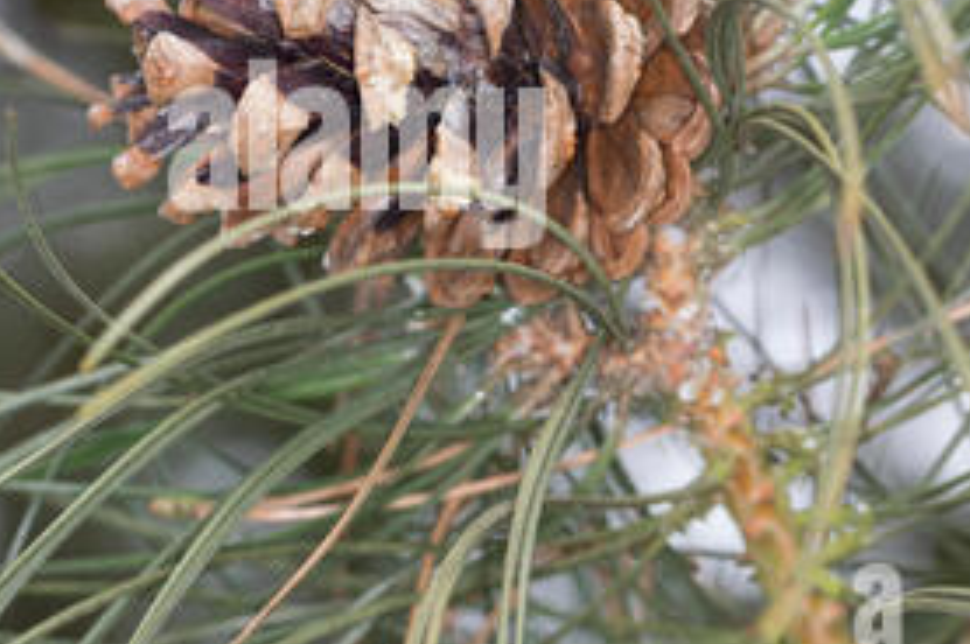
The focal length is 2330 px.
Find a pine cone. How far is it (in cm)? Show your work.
Position in the image: (456, 47)
Endpoints: (92, 110), (702, 61)
Span in pixels = √((702 - 92)² + (110 - 61)²) = 612 px
True span ≈ 6.7 cm
Distance from the camera = focal length × true span / span in pixels = 2330 × 6.7 / 612 = 25.5 cm
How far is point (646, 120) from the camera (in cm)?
26.0
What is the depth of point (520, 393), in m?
0.306
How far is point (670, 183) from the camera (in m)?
0.258
